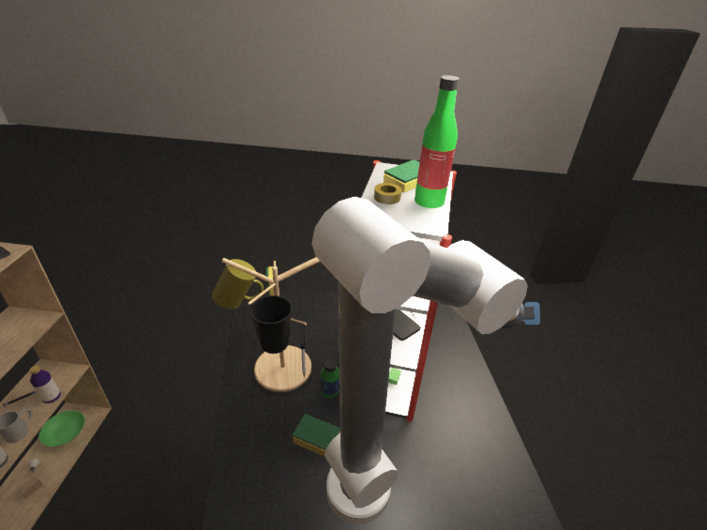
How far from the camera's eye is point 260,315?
96.1cm

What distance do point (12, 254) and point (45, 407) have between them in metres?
0.638

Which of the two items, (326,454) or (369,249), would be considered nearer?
(369,249)

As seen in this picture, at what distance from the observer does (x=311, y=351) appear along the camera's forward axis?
123.7 centimetres

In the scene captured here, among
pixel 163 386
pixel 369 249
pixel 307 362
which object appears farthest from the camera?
pixel 163 386

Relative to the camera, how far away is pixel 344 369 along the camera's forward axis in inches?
25.32

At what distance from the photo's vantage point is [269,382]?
1130mm

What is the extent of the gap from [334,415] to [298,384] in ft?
0.414

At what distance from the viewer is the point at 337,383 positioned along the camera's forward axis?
3.578 ft

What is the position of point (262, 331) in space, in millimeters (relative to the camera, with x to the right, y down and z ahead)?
(-193, 141, 912)

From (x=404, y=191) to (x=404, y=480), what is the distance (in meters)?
0.630

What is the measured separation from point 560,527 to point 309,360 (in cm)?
68.4

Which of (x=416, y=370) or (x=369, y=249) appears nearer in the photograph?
(x=369, y=249)

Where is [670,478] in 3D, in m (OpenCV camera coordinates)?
(1.383, 0.931, 1.874)

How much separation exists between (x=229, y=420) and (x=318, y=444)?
0.237 m

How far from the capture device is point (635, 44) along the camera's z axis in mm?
2019

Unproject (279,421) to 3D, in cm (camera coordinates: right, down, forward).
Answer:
(-18.0, 38.2, 105.6)

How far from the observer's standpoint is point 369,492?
0.822m

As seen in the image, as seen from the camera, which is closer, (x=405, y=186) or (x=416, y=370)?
(x=405, y=186)

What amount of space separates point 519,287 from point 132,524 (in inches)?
69.39

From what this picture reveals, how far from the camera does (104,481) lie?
177.1 centimetres

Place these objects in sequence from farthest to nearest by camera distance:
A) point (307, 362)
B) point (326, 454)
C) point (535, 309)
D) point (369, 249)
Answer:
point (307, 362) > point (326, 454) > point (535, 309) > point (369, 249)

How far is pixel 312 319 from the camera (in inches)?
52.76
